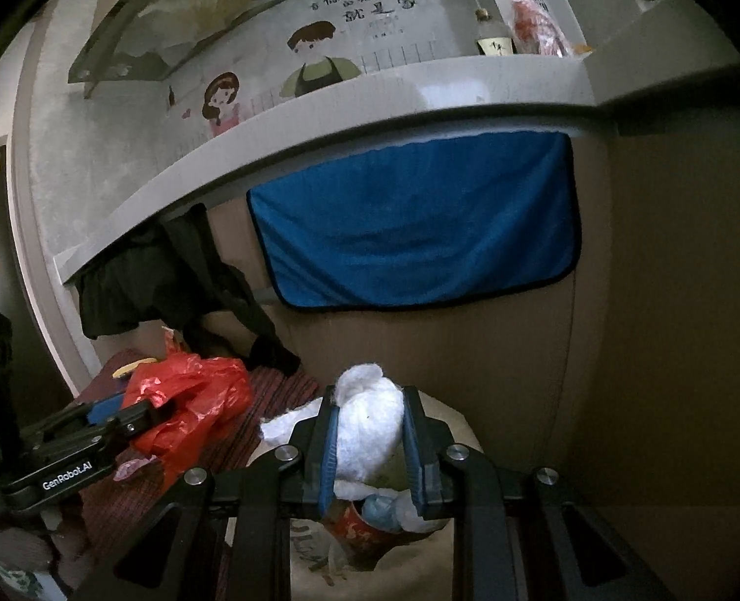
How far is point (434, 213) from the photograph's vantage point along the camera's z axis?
27.8 centimetres

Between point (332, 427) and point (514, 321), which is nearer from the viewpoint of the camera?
point (332, 427)

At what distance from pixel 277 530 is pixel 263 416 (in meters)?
0.328

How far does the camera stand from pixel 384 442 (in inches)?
3.98

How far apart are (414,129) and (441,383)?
0.297m

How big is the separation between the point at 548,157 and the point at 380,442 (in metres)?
0.278

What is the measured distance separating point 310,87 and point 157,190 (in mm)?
649

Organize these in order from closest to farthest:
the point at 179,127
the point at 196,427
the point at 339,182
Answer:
the point at 196,427, the point at 339,182, the point at 179,127

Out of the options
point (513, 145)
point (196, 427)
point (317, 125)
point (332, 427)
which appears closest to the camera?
point (332, 427)

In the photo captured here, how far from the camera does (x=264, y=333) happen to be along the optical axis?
352 mm

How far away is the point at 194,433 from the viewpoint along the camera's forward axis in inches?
5.73

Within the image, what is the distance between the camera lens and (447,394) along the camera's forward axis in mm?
368

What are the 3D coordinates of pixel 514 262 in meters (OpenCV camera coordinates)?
(0.143, -0.039, 0.274)

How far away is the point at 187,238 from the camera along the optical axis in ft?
1.048

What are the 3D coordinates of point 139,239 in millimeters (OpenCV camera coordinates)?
(-392, -110, 399)

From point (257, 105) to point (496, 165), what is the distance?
913mm

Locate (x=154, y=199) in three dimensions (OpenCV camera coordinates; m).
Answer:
(-0.318, -0.155, 0.348)

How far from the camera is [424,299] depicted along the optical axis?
1.037ft

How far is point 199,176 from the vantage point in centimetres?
31.4

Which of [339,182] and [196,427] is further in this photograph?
[339,182]

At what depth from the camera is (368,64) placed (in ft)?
2.217

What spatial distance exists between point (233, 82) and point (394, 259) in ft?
3.316
